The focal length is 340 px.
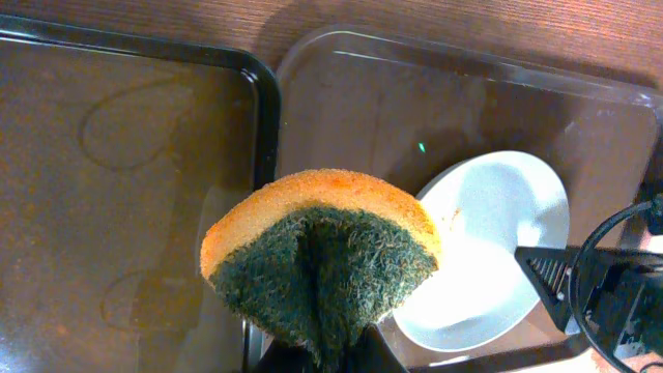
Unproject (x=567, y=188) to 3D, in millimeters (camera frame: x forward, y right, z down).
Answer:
(330, 233, 1)

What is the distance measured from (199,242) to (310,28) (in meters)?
0.160

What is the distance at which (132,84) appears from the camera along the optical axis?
191mm

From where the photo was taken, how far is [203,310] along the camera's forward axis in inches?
9.59

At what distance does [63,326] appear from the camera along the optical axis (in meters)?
0.216

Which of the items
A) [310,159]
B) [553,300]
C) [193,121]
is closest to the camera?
[193,121]

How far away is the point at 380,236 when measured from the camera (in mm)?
76

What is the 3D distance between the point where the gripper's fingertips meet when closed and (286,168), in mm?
149

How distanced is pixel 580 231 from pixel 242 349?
357 mm

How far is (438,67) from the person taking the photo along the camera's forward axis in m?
0.250

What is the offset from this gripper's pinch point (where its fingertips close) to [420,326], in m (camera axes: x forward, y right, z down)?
(0.215, 0.082, 0.095)

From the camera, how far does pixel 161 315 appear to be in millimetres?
234

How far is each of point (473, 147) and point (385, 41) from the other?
11.7cm

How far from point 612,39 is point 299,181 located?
36.1cm

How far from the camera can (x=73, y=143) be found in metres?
0.190

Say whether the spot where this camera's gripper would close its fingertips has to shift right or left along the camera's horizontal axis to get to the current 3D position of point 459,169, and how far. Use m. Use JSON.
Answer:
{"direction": "right", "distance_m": 0.104}

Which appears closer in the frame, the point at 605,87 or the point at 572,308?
the point at 572,308

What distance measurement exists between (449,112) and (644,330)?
20.5cm

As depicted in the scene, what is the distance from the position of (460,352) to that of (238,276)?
345 millimetres

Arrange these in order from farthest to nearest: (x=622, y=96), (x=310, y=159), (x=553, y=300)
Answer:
(x=622, y=96) > (x=553, y=300) > (x=310, y=159)

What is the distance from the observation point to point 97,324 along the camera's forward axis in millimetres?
222

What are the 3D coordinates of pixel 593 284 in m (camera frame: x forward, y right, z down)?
(0.241, 0.189, 0.070)

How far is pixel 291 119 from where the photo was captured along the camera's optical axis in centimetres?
22.6

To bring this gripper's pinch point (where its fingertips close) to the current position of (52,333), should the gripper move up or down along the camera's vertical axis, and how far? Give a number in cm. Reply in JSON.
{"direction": "down", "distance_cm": 6.0}

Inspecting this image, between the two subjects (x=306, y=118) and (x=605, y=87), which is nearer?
(x=306, y=118)

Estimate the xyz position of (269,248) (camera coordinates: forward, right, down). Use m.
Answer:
(0.075, -0.014, 0.014)

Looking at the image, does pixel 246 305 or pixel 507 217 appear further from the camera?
pixel 507 217
